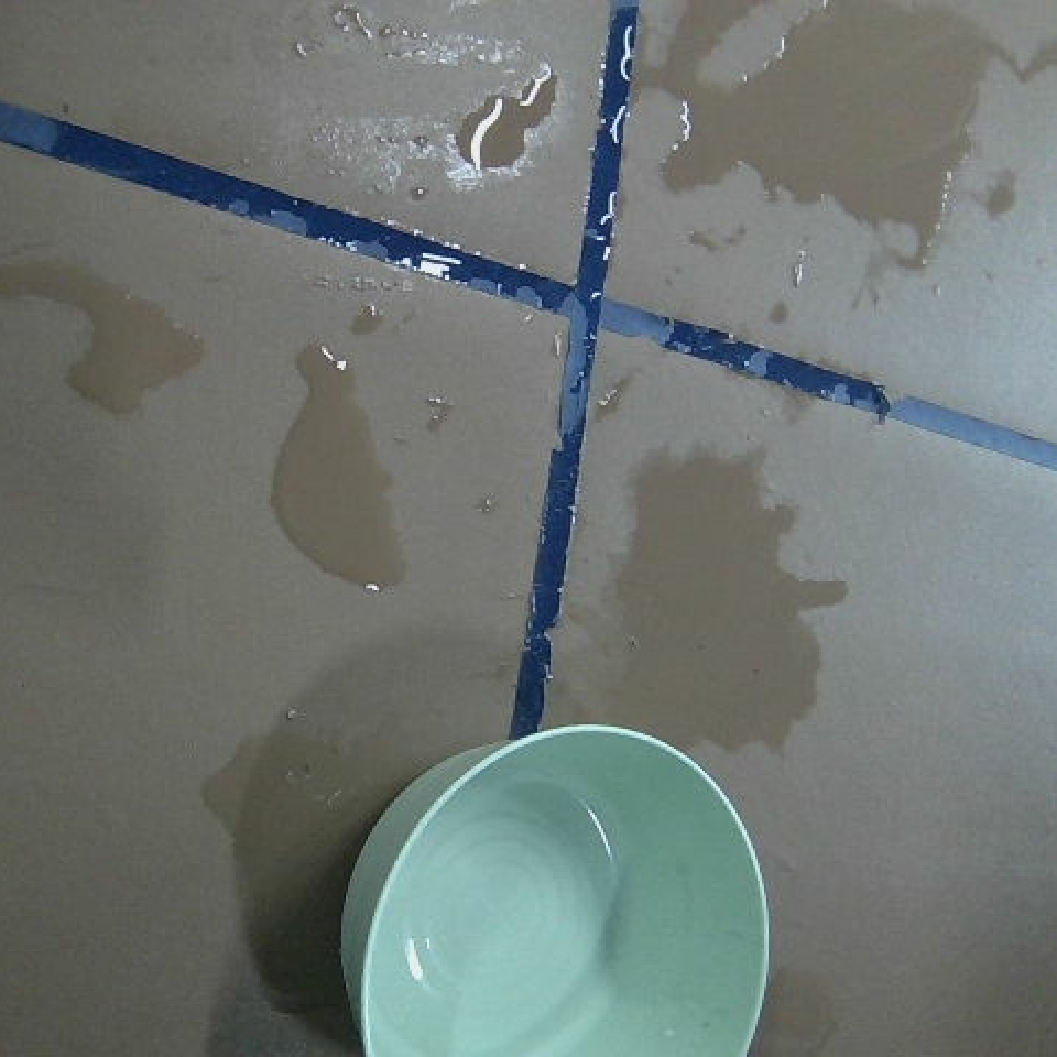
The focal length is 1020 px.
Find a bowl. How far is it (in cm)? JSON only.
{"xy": [556, 892], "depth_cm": 29.7}
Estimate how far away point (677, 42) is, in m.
0.332
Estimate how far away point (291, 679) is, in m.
0.276
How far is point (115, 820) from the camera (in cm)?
25.7
